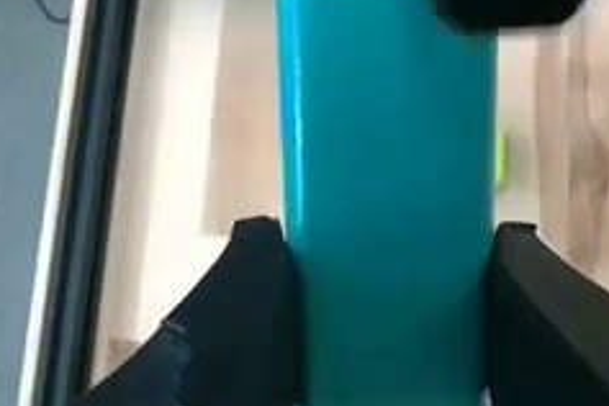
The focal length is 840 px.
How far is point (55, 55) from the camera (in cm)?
153.5
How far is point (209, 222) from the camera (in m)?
0.414
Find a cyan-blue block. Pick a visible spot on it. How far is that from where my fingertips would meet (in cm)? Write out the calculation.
Where the fingertips would meet: at (398, 261), depth ≈ 11.0 cm
Cyan-blue block: at (384, 78), depth ≈ 9.1 cm
Forward = object depth - fingertip depth = 9.1 - 11.0 = -1.9 cm
Right of the fingertips ≈ -0.3 cm
Down from the fingertips ≈ -2.3 cm
Total distance = √(forward² + right² + down²) = √((-1.9)² + (-0.3)² + (-2.3)²) = 3.0 cm
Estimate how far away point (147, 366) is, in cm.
6.9
